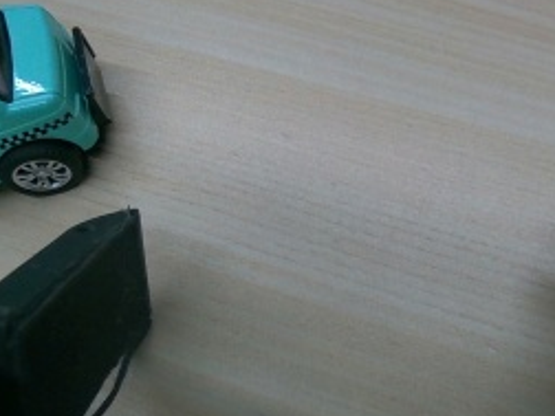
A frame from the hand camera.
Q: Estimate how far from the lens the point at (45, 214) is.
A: The scene depth at the point at (45, 214) is 4.6 inches.
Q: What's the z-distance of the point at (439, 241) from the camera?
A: The picture puts the point at (439, 241) at a depth of 4.2 inches.
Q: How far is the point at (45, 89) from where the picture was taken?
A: The point at (45, 89) has a depth from the camera of 4.0 inches.
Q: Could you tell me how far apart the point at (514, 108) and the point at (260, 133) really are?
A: The Euclidean distance from the point at (514, 108) to the point at (260, 133) measures 2.6 inches.
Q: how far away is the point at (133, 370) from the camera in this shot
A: The range from the camera to the point at (133, 370) is 3.9 inches.
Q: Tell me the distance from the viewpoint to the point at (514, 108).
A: The picture puts the point at (514, 108) at a depth of 4.7 inches.
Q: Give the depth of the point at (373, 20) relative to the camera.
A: Measured from the camera, the point at (373, 20) is 5.4 inches away.
